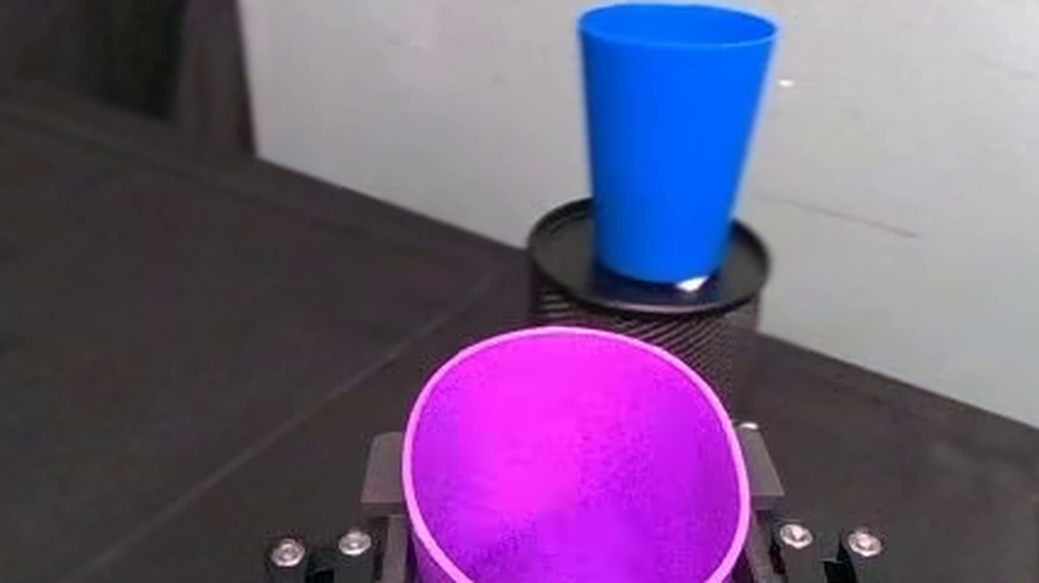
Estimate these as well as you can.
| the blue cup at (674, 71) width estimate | 5.0 cm |
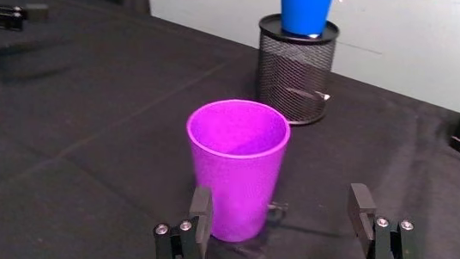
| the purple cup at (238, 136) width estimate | 5.3 cm |
